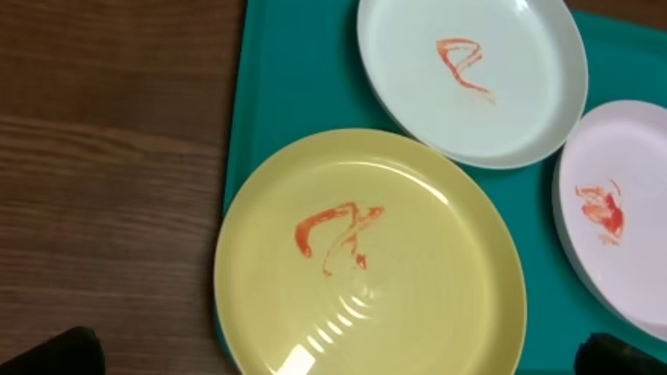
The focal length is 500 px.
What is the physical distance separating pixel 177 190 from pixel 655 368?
0.863 feet

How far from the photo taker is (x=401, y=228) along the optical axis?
1.019 feet

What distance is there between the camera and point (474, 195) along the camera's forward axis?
0.316 m

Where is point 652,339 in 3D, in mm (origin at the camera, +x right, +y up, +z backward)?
(227, -108, -346)

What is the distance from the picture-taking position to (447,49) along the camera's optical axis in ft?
1.199

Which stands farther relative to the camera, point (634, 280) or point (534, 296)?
point (634, 280)

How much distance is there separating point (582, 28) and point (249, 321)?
36.8cm

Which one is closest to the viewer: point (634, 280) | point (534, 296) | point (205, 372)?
point (205, 372)

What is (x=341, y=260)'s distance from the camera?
29.4 cm

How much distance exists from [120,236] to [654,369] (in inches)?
10.41

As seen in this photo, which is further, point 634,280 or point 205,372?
point 634,280

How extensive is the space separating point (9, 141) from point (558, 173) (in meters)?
0.349

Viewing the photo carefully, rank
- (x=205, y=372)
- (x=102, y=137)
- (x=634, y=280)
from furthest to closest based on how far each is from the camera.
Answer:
1. (x=634, y=280)
2. (x=102, y=137)
3. (x=205, y=372)

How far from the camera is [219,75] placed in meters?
0.326

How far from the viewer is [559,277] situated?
341mm

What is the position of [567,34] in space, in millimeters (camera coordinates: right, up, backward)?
(183, 120, -379)

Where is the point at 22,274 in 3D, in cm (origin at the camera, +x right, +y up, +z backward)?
(-16.3, -4.5, -26.0)

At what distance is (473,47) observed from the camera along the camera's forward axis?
14.65 inches

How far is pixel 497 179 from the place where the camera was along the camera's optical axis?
13.93 inches

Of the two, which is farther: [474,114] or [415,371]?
[474,114]

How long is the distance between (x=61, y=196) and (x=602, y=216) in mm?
363

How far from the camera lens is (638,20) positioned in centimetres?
45.7

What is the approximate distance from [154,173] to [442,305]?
19.1 cm
